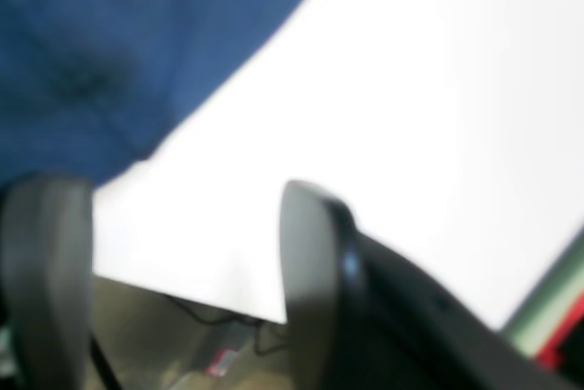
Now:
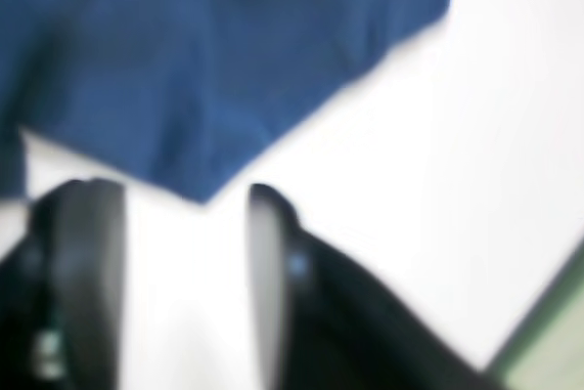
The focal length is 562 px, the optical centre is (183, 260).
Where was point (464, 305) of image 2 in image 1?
[580, 138]
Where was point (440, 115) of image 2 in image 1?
out of view
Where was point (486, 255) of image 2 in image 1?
out of view
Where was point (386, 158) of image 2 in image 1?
out of view
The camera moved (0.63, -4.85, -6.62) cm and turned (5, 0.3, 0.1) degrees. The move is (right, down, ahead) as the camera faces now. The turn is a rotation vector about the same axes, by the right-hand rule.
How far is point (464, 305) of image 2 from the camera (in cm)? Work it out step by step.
Match in image 1: (580, 138)
Lens distortion: small
Corrected for the turn = (580, 138) rotated by (-5, -0.3, -0.1) degrees = (570, 188)
Parallax in y = 188 - 305 = -117 px
Pixels from centre = 188 - 260 = -72 px
Depth = (focal length × move down - pixels from centre × move ahead) / parallax = (562 × (-4.85) - (-72) × (-6.62)) / (-117) = (-2725.7 - 476.64) / (-117) = -3202.34 / (-117) = 27.4 cm
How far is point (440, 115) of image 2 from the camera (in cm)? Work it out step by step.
Match in image 1: out of view, so can't triangulate
Depth ≈ 20.7 cm
